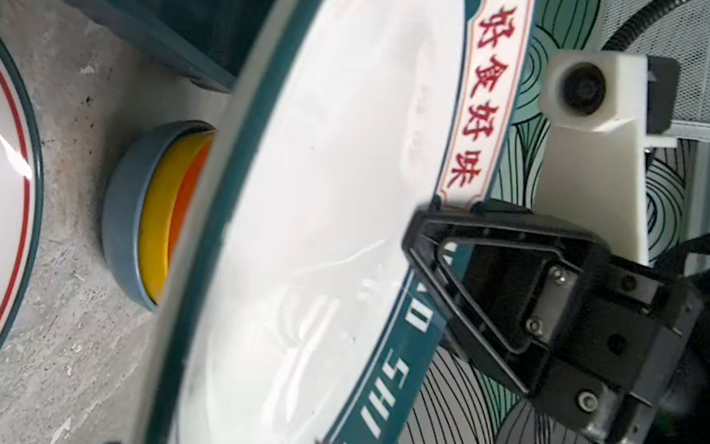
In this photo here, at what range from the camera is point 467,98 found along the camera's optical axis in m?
0.20

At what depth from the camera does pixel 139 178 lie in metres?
0.31

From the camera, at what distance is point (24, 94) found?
0.763ft

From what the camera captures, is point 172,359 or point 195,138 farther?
point 195,138

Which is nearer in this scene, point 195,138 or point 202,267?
point 202,267

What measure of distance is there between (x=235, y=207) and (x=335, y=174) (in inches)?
2.99

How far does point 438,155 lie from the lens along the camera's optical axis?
0.697 feet

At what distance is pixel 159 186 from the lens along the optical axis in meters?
0.31

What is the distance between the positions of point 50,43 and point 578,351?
10.75 inches

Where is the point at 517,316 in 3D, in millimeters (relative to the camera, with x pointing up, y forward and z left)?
(-32, 257, -59)

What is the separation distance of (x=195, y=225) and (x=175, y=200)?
0.818 feet

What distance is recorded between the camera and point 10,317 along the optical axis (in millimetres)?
252

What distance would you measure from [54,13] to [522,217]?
240 mm

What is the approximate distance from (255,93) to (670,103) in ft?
0.85

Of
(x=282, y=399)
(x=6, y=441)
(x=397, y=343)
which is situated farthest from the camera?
(x=6, y=441)

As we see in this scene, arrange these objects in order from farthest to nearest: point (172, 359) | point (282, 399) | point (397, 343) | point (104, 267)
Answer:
point (104, 267), point (397, 343), point (282, 399), point (172, 359)

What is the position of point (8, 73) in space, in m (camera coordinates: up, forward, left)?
(0.059, 0.222, 0.150)

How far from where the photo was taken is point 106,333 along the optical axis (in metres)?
0.37

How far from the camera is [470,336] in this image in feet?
0.81

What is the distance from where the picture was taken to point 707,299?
310 mm

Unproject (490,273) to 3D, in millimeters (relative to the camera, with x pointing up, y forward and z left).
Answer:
(-18, 264, -51)

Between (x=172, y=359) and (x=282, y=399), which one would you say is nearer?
(x=172, y=359)

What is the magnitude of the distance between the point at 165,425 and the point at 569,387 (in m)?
0.21
